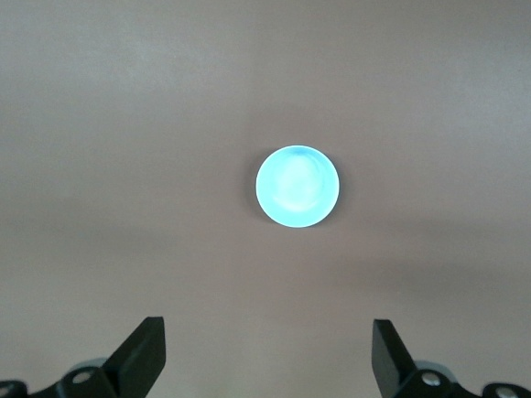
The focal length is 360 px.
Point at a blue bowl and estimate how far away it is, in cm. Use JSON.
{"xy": [298, 181], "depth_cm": 54.1}
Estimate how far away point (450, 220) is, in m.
0.553
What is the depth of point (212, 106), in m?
0.525
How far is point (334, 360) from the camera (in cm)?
60.2
